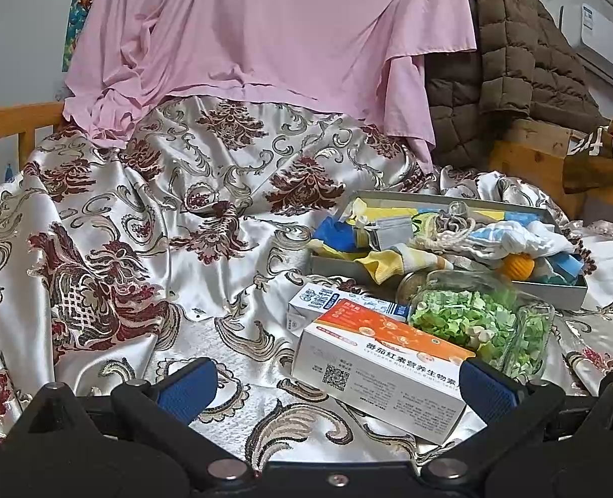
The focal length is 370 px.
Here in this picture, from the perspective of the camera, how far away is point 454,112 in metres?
0.885

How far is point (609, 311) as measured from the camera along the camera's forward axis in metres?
0.364

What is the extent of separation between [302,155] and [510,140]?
20.99 inches

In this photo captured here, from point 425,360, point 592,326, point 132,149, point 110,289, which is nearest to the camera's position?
point 425,360

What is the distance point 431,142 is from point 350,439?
33.74 inches

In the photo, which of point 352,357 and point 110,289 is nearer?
point 352,357

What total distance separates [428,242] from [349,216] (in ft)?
0.725

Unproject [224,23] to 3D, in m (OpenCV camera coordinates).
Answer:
(-0.266, -0.696, 0.992)

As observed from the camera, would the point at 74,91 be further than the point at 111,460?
Yes

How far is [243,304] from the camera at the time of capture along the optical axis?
0.357 m

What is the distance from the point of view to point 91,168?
0.540 meters

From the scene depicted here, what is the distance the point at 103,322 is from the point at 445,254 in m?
0.352

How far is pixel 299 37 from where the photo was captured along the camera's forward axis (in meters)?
1.052

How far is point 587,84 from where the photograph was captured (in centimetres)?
85.4

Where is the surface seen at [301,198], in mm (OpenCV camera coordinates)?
(-9, -93, 698)

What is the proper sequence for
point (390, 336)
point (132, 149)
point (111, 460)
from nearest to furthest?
point (111, 460) < point (390, 336) < point (132, 149)

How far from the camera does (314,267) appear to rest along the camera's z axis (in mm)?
460

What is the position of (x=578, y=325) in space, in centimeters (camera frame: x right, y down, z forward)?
(32.0, 8.7, 35.2)

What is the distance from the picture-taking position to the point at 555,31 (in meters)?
0.844

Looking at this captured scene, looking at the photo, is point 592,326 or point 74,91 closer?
point 592,326

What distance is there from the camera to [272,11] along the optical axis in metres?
0.998

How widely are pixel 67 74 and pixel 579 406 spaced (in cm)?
133.0

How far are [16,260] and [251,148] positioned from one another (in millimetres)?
575
